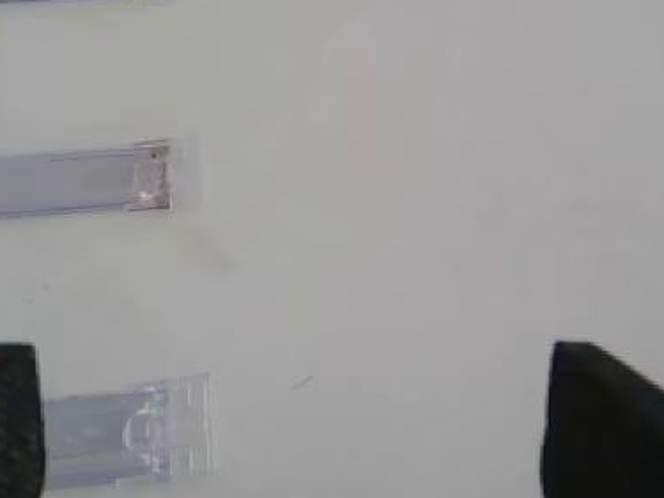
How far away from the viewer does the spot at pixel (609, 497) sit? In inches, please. roughly 4.0 inches
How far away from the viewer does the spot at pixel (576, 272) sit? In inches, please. roughly 14.7 inches
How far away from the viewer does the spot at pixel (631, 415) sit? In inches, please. roughly 3.8 inches
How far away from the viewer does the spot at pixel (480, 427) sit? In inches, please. roughly 13.1 inches
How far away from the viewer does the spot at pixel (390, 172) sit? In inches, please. roughly 15.8 inches
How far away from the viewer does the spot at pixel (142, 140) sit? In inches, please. roughly 16.1 inches
